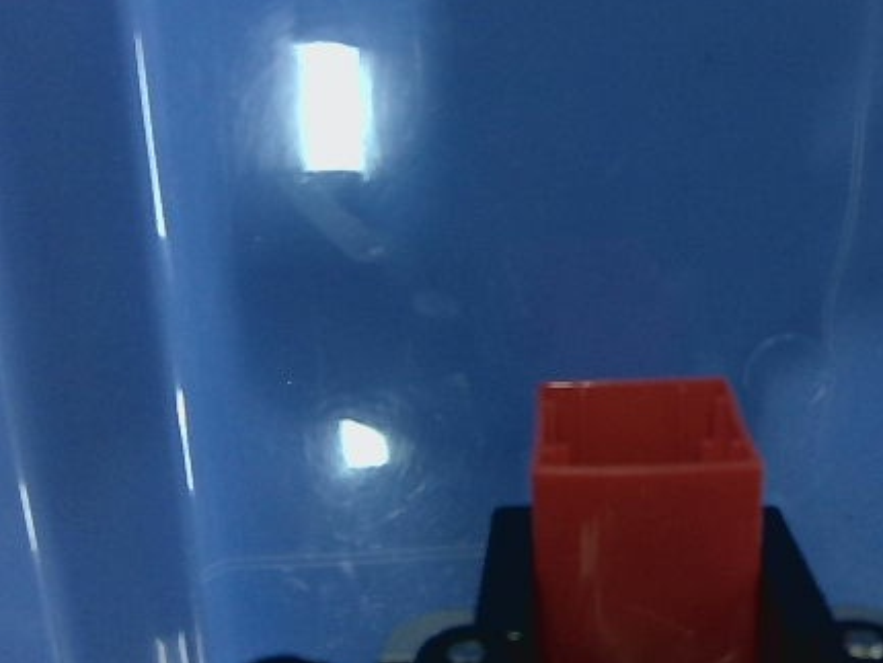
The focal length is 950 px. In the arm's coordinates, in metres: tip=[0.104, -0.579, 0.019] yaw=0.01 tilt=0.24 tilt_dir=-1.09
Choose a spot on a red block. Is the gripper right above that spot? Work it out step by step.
Red block: pixel (645, 464)
Spot straight below the gripper: (635, 563)
Gap right in the picture ~ -0.001 m
Gap up in the picture ~ 0.026 m
Picture right, in the arm's axes = (cos(yaw), sin(yaw)) = (cos(0.01), sin(0.01)) = (1.000, 0.010)
Picture up, in the arm's axes = (-sin(yaw), cos(yaw)) = (-0.010, 1.000)
Move = gap right * picture right + gap up * picture up = -0.001 * (1.000, 0.010) + 0.026 * (-0.010, 1.000) = (-0.001, 0.026) m
Target = tip + move = (0.104, -0.579) + (-0.001, 0.026) = (0.103, -0.553) m
Distance to move = sqrt((-0.001)**2 + 0.026**2) = 0.026 m
Lined up (within 0.02 m)? 0.026 >= 0.02, so no
